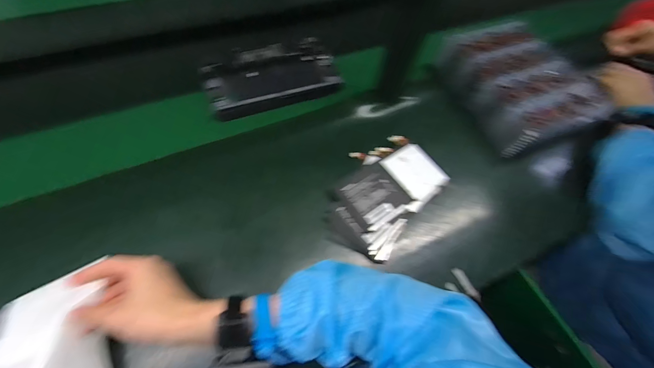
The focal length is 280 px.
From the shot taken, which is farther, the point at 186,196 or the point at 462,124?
the point at 462,124

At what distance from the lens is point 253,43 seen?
597mm

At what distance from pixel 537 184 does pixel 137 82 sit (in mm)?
916

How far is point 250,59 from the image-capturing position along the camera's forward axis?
57.3 cm

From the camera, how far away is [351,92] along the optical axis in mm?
562

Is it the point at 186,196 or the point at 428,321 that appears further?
the point at 186,196

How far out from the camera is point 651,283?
0.56 meters

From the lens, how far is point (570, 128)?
491 millimetres

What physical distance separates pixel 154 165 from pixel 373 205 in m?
0.36

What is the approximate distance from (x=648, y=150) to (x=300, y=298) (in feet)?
1.83

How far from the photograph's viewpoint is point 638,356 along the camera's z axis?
0.62 m

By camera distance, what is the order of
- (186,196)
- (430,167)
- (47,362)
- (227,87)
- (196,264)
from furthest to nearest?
(227,87) > (430,167) > (186,196) > (196,264) > (47,362)

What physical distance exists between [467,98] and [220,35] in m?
0.54

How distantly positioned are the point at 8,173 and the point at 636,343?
1267mm

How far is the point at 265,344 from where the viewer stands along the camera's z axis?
0.29m

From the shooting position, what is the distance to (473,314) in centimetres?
30.7

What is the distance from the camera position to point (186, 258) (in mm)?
379

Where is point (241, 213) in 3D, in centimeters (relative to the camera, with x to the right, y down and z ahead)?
(-12.9, 4.5, 42.6)

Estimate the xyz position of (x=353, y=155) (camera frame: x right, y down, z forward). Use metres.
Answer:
(0.046, -0.050, 0.490)

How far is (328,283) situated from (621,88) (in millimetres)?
642

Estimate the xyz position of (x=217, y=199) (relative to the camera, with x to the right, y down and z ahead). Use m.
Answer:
(-0.167, 0.024, 0.430)

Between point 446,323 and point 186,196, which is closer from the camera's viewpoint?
point 446,323

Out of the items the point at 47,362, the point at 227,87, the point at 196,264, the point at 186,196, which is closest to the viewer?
the point at 47,362
